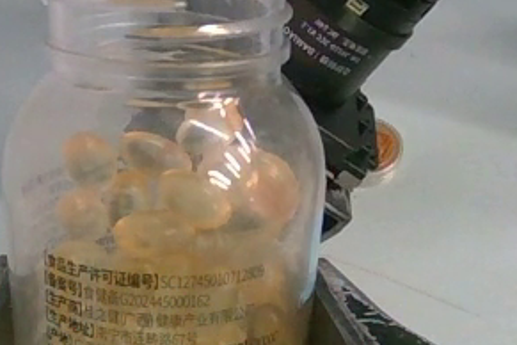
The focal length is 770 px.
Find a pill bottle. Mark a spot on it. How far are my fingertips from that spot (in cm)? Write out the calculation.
Where the fingertips would meet: at (173, 280), depth ≈ 14.9 cm
Pill bottle: at (162, 153), depth ≈ 10.1 cm
Forward = object depth − fingertip depth = 10.1 − 14.9 = -4.8 cm
Right of the fingertips ≈ -0.1 cm
Down from the fingertips ≈ -2.3 cm
Distance = √(forward² + right² + down²) = √((-4.8)² + (-0.1)² + (-2.3)²) = 5.3 cm
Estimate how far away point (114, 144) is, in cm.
10.1
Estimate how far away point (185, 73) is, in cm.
9.9
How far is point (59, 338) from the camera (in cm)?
10.9
